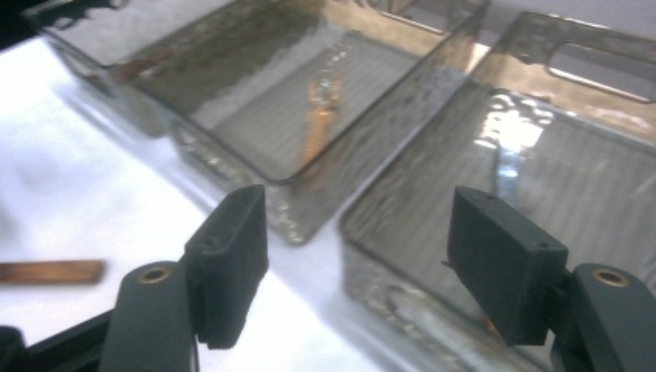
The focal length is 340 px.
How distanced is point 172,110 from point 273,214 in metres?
0.094

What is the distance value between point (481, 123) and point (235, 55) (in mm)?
229

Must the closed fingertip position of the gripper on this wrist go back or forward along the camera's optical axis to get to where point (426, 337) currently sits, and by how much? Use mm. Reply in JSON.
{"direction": "forward", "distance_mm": 65}

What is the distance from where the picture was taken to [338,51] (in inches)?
14.91

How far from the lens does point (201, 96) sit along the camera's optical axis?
0.946 feet

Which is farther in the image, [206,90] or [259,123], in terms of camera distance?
[259,123]

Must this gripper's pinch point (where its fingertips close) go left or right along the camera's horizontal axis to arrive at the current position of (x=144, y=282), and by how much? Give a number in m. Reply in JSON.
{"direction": "left", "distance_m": 0.044}

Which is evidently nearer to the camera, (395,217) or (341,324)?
(341,324)

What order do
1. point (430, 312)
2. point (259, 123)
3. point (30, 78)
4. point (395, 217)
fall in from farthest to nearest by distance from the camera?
point (30, 78) → point (259, 123) → point (395, 217) → point (430, 312)

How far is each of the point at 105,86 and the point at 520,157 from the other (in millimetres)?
357

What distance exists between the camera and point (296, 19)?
13.61 inches

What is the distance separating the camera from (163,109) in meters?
0.227

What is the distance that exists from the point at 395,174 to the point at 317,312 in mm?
99

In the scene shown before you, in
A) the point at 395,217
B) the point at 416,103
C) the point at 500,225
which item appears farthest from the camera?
the point at 416,103

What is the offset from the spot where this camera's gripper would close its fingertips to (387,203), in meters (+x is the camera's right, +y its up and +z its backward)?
(0.029, -0.002, -0.096)

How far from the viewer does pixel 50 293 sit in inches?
8.95

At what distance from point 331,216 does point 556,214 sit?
16.5 cm

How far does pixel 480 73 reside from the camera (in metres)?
0.249

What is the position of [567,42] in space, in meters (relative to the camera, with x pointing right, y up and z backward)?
(0.197, 0.118, -0.273)

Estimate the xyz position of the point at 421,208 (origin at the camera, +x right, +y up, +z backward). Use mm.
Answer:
(71, -16, -253)

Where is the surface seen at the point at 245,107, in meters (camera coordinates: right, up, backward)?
(-0.080, 0.078, -0.330)

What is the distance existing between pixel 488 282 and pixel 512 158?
0.230 m

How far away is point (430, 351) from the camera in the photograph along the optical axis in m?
0.186

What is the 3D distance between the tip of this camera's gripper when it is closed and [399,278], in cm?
5.0

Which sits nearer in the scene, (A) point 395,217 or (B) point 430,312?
(B) point 430,312

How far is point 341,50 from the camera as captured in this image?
381 millimetres

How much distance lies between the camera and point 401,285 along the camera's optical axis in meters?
0.149
